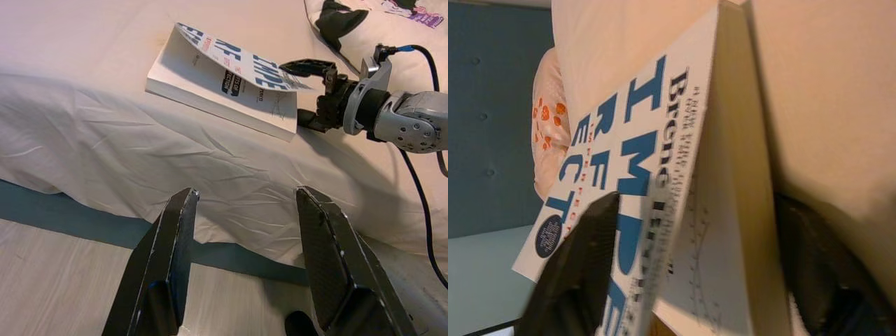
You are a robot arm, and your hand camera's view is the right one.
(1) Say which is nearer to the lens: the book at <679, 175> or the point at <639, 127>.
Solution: The book at <679, 175>
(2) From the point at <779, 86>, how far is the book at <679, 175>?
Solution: 0.044 meters
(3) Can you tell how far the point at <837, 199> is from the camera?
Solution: 0.084 meters
